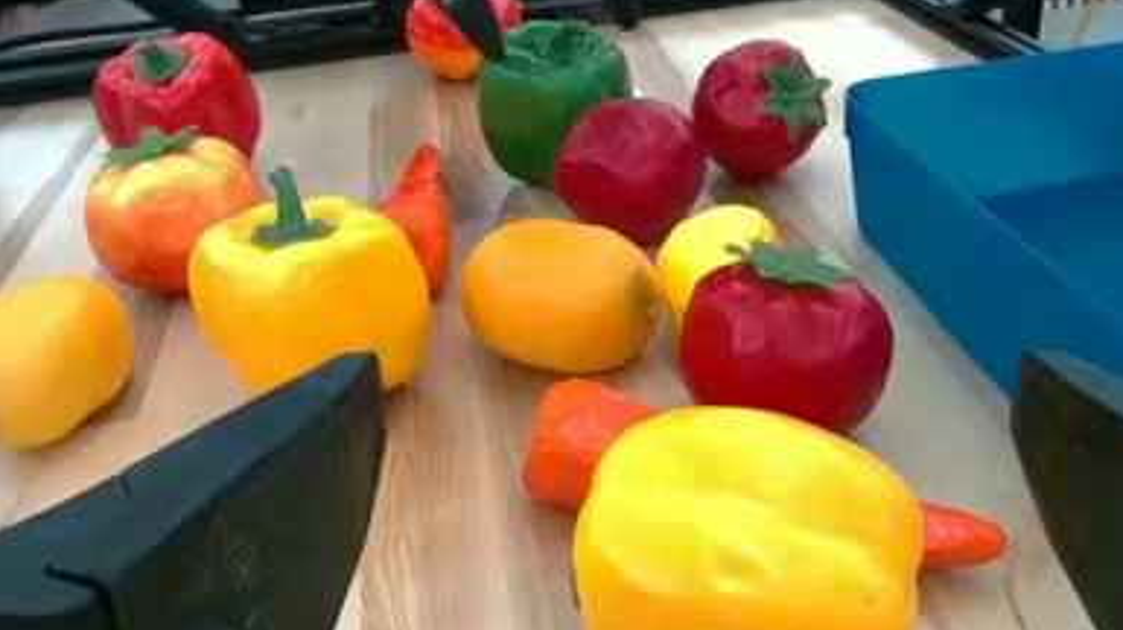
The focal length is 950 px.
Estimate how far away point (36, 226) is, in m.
0.514
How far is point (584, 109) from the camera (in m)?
0.458
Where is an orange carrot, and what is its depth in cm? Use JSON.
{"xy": [966, 541], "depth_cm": 26.3}
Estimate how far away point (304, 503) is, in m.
0.085
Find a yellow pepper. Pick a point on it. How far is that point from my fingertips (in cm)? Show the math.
Where the fingertips would meet: at (708, 402), depth ≈ 10.9 cm
Yellow pepper: at (754, 526), depth ≈ 20.8 cm
Ahead = object depth − fingertip depth = 20.8 − 10.9 = 9.9 cm
Right of the fingertips ≈ 2.0 cm
Down from the fingertips ≈ 4.4 cm
Total distance = √(ahead² + right² + down²) = √(9.9² + 2.0² + 4.4²) = 11.0 cm
